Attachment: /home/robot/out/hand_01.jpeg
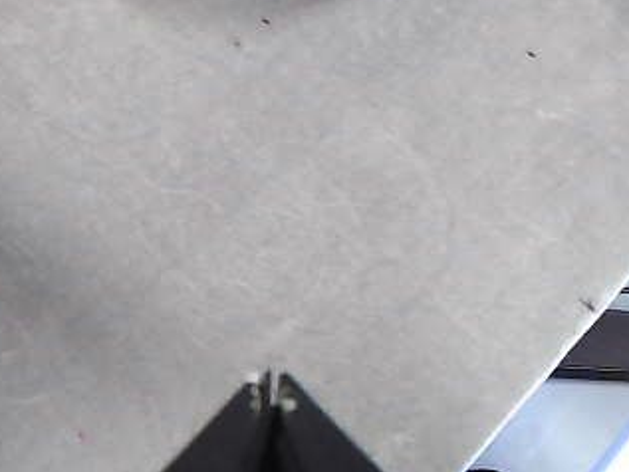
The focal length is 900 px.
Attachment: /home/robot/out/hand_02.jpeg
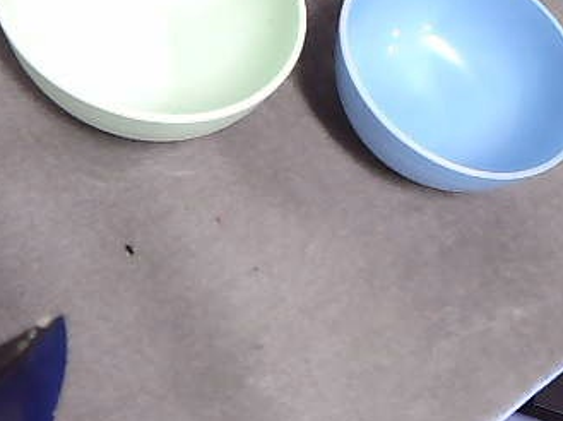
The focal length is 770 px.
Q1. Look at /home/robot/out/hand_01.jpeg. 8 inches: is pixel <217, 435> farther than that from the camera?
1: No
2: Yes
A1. 1

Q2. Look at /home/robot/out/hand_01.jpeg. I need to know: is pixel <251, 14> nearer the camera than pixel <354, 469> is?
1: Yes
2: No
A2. 2

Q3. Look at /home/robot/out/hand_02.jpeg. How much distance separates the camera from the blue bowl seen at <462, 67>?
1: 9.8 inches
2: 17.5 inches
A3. 2

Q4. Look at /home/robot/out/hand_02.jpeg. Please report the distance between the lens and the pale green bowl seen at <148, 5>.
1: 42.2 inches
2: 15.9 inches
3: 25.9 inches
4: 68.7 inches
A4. 2

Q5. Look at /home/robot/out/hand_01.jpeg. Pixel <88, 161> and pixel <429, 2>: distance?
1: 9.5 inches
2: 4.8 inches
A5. 1

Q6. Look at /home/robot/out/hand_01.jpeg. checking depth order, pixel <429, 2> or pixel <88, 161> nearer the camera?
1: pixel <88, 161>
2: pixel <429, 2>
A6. 1

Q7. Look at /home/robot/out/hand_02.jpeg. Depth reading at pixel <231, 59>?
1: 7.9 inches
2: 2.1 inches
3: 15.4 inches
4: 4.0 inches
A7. 3

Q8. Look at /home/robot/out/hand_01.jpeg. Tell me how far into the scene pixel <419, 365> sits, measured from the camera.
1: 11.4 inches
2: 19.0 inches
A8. 2

